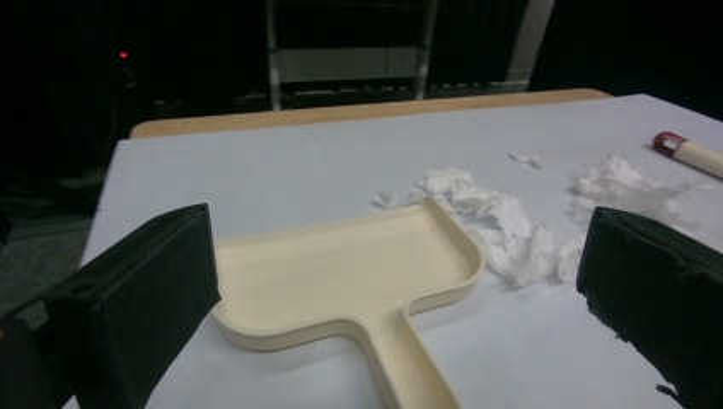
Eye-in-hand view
What distance separates the spot at column 335, row 212 from the camera? Use a full sentence.
=> From the lens, the spot at column 335, row 212 is about 0.308 metres away.
From this vantage point, how far off is the spot at column 96, row 236? Use a full sentence.
=> Looking through the camera, the spot at column 96, row 236 is about 0.268 metres away.
Tell me the distance from the viewpoint to the spot at column 287, row 339. Use a full sentence.
=> In this image, the depth of the spot at column 287, row 339 is roughly 0.200 metres.
Tell me if the spot at column 84, row 220 is nearer to the camera than 0.9 metres.
=> no
Which is farther away in this picture, the spot at column 672, row 305 or the spot at column 698, row 232? Use a full sentence.
=> Given the spot at column 672, row 305 and the spot at column 698, row 232, the farther one from the lens is the spot at column 698, row 232.
Next, the distance between the spot at column 510, row 217 and the spot at column 335, row 212. Use a full sentence.
=> The spot at column 335, row 212 lies at a distance from the spot at column 510, row 217 of about 0.147 metres.
From the camera, how far is the spot at column 510, row 217? Use a full sentence.
=> The camera is separated from the spot at column 510, row 217 by 0.311 metres.
Can you measure the spot at column 84, row 220 to the spot at column 287, row 339? Use a full sentence.
=> The estimated distance from the spot at column 287, row 339 to the spot at column 84, row 220 is 1.334 metres.
